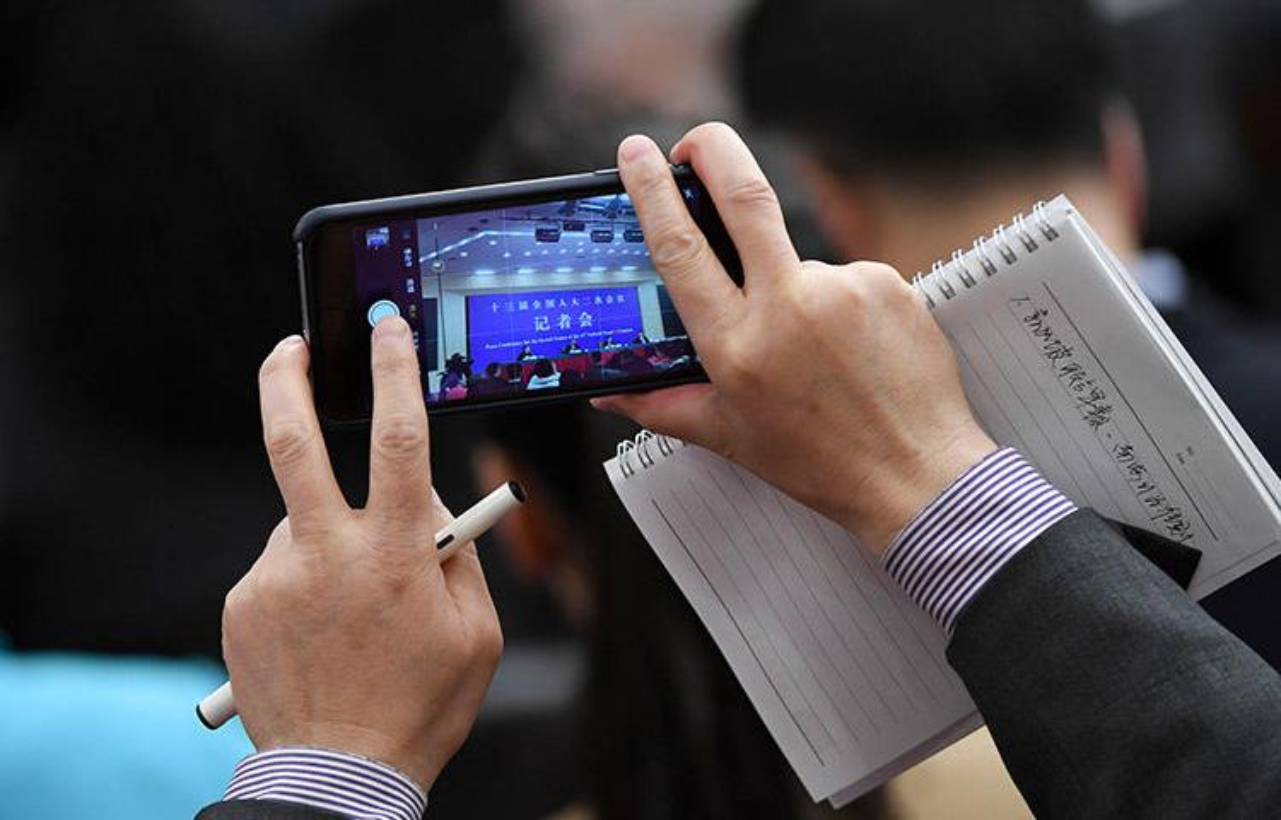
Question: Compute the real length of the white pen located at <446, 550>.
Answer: 13.6 cm.

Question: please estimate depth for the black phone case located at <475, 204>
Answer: 88.4 cm.

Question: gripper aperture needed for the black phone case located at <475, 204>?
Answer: 7.8 cm.

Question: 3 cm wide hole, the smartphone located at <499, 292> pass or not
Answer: No.

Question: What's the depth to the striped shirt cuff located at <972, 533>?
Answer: 80.6 cm.

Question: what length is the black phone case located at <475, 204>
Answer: 15.4 cm.

